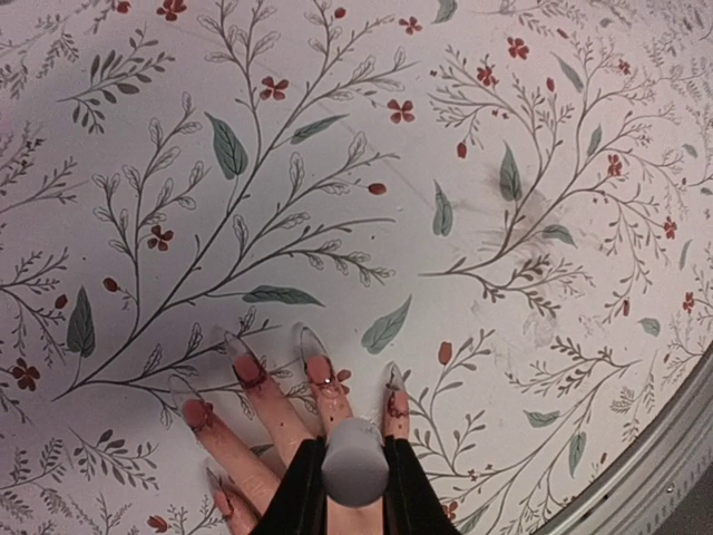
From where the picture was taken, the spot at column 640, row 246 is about 8 in away.
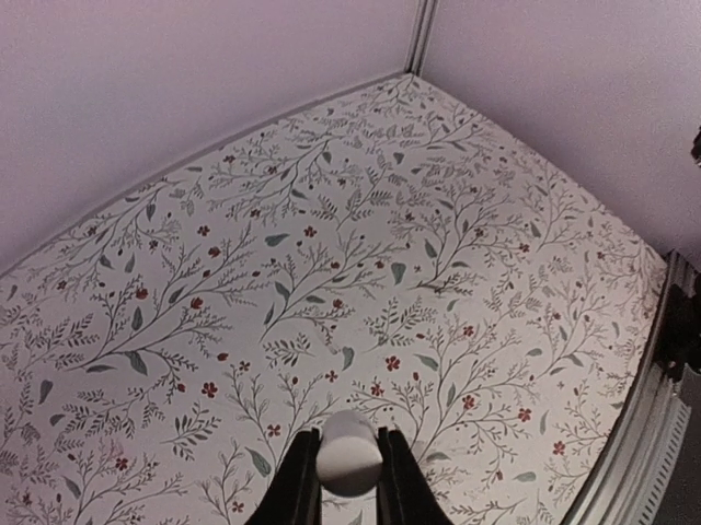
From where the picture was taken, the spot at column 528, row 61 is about 25 in away.
